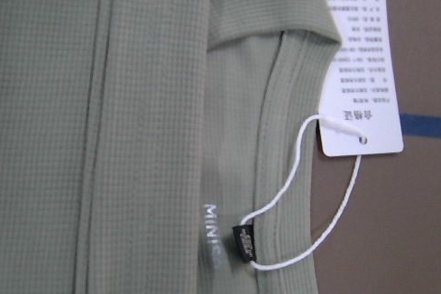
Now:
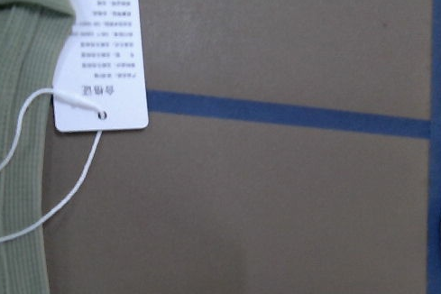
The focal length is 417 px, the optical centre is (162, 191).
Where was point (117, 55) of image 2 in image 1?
[372, 80]
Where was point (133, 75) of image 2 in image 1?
[387, 99]
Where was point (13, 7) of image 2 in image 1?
[285, 35]
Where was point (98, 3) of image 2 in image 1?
[353, 29]
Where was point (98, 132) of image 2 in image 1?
[358, 156]
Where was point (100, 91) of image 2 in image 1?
[359, 116]
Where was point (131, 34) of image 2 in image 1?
[383, 59]
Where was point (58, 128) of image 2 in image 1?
[325, 153]
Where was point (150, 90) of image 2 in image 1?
[402, 114]
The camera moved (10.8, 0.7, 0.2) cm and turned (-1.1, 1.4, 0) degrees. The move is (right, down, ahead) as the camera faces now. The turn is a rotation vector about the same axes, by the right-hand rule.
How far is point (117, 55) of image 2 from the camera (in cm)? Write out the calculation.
Match in image 1: (372, 80)
Lens distortion: small
With the camera's turn undone = (372, 80) rotated by (1.1, -1.4, 0) degrees = (360, 73)
Parallax in x = 360 − 117 = 243 px
Pixels from centre = 360 − 162 = 198 px
Depth = (focal length × move right − pixels from centre × move ahead) ÷ parallax = (417 × 10.8 − 198 × 0.2) ÷ 243 = (4503.6 − 39.6) ÷ 243 = 4464 ÷ 243 = 18.4 cm
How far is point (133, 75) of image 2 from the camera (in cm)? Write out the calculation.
Match in image 1: (387, 99)
Lens distortion: small
With the camera's turn undone = (387, 99) rotated by (1.1, -1.4, 0) degrees = (375, 92)
Parallax in x = 375 − 133 = 242 px
Pixels from centre = 375 − 162 = 213 px
Depth = (focal length × move right − pixels from centre × move ahead) ÷ parallax = (417 × 10.8 − 213 × 0.2) ÷ 242 = (4503.6 − 42.6) ÷ 242 = 4461 ÷ 242 = 18.4 cm
